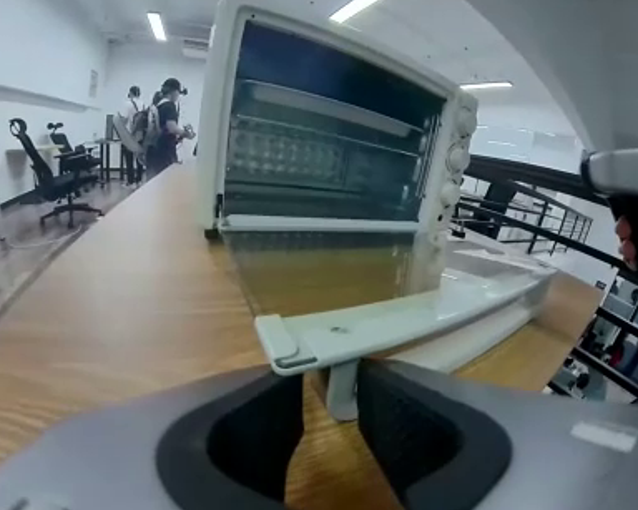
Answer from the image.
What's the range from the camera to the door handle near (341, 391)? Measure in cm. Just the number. 10.8
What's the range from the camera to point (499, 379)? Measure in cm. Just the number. 14.2
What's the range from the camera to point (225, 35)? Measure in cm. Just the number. 18.7
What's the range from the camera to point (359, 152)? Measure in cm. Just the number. 36.9
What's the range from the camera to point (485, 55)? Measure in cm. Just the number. 330.4
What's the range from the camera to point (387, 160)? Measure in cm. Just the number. 39.1
